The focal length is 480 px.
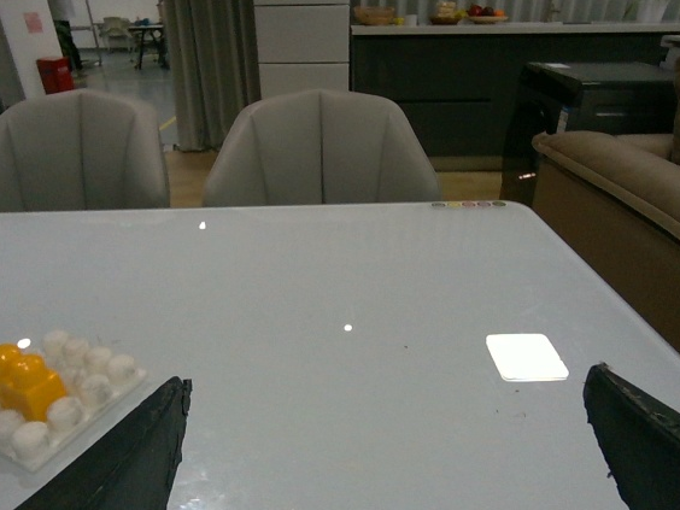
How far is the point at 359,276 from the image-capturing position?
0.68 m

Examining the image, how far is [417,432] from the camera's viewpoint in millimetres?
428

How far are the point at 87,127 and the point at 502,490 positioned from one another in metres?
0.98

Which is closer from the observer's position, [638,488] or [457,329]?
[638,488]

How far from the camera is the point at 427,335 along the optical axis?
559 millimetres

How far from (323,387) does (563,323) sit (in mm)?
308

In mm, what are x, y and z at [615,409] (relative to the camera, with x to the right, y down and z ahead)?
(51, 29, 89)

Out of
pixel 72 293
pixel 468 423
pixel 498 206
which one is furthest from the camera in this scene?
pixel 498 206

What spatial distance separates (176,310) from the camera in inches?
23.82

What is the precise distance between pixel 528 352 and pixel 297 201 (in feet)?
1.89

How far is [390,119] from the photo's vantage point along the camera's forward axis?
0.95m

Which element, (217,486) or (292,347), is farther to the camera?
(292,347)

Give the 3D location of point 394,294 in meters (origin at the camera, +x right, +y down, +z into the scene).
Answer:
(0.072, 0.053, 0.638)

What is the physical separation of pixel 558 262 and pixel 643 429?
27.44 inches

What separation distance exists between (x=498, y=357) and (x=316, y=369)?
199 millimetres

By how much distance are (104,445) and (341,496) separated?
33.7 centimetres

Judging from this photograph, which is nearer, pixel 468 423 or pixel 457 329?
pixel 468 423

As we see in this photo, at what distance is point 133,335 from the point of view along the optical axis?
1.818 feet

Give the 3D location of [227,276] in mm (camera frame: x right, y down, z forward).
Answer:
(-162, 31, 683)

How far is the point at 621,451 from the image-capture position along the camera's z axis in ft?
0.29

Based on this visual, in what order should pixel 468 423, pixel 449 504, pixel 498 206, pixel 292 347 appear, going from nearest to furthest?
pixel 449 504 < pixel 468 423 < pixel 292 347 < pixel 498 206

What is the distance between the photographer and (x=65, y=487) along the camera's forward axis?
6.6cm

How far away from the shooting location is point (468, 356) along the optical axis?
0.53 metres
